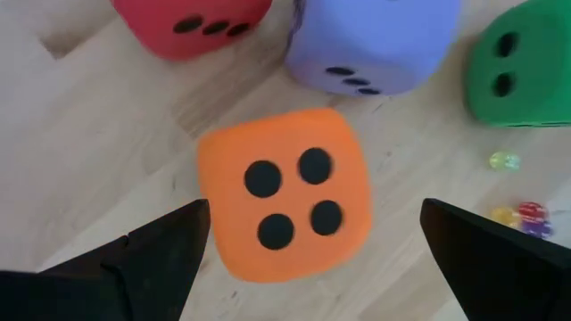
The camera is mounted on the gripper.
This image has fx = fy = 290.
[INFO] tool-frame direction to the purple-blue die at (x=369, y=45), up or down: Up
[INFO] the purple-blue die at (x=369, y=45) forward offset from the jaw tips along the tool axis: 56 mm
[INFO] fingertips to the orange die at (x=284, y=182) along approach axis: 27 mm
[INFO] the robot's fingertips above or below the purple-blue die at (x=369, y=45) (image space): Below
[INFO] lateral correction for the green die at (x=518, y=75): Right
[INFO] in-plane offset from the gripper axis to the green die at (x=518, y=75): Right: 140 mm; up: 43 mm
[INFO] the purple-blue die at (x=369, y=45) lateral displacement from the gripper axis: Right: 30 mm
